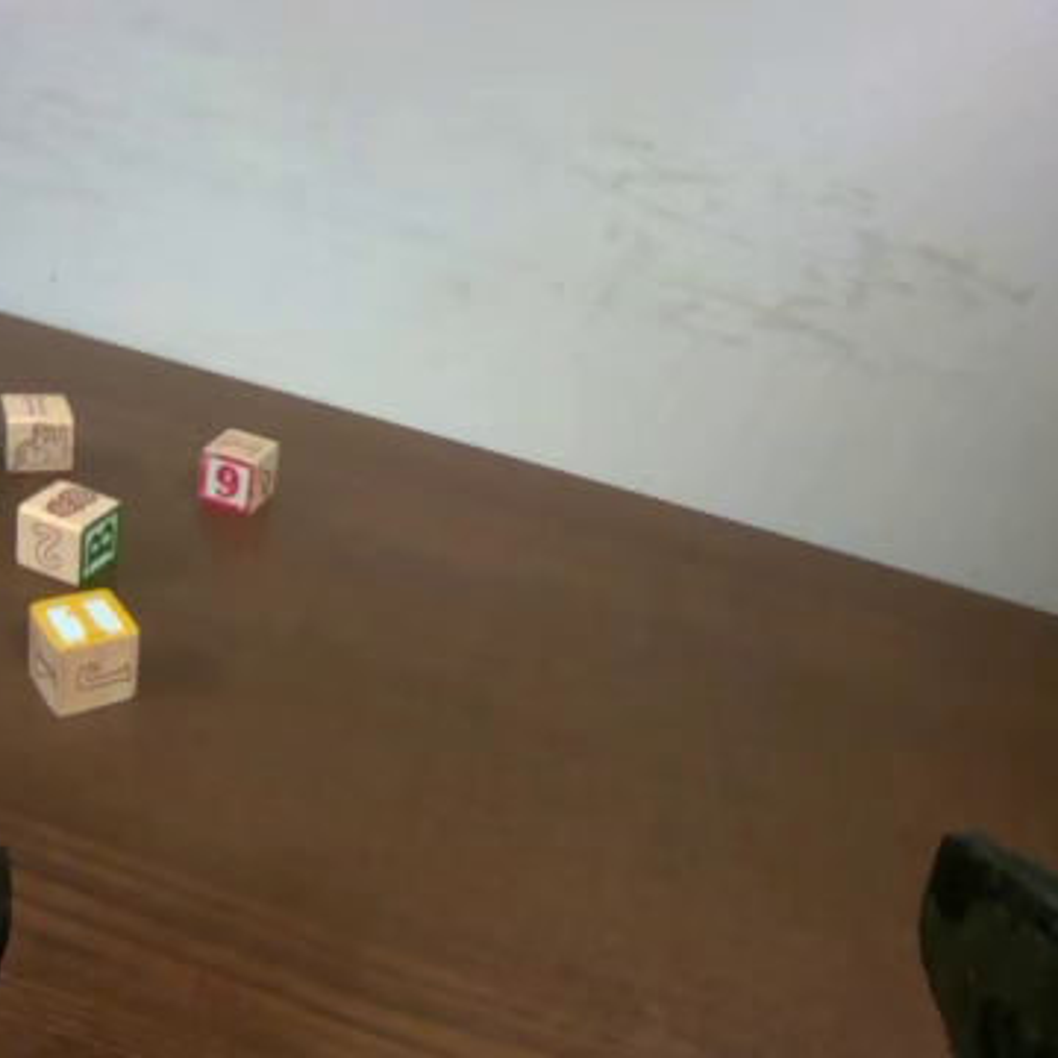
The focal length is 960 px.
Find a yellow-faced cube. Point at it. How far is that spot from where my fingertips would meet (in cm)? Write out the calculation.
Where the fingertips would meet: pixel (459, 876), depth ~ 9.5 cm
Yellow-faced cube: pixel (42, 439), depth ~ 46.9 cm
Ahead = object depth - fingertip depth = 46.9 - 9.5 = 37.4 cm
Right of the fingertips ~ -20.7 cm
Down from the fingertips ~ -7.8 cm
Total distance = sqrt(ahead**2 + right**2 + down**2) = sqrt(37.4**2 + (-20.7)**2 + (-7.8)**2) = 43.5 cm
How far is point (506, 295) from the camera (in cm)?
59.1
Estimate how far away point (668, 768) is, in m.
0.395
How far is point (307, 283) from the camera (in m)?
0.608
